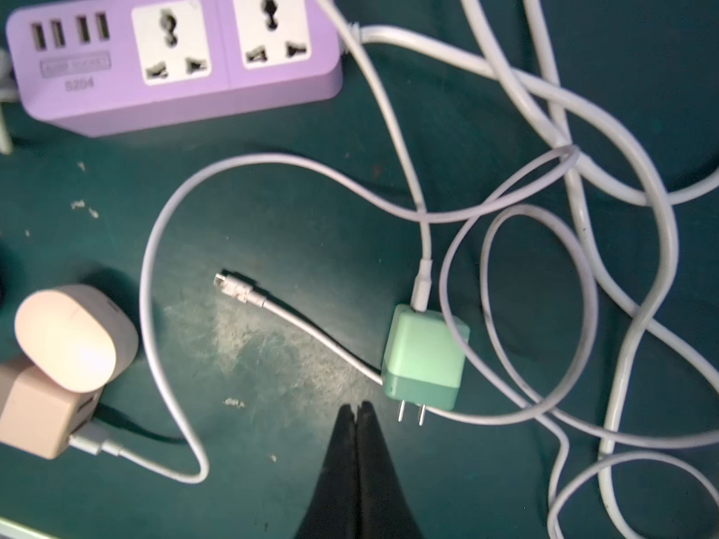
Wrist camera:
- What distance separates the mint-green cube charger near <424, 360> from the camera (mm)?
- 172 mm, roughly.
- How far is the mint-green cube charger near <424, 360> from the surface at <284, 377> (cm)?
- Straight line: 9.0 cm.
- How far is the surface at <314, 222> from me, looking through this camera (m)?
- 0.184 m.
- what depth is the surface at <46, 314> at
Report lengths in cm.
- It's 16.1 cm away.
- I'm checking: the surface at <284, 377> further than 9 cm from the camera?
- yep
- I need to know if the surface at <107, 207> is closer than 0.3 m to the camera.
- yep
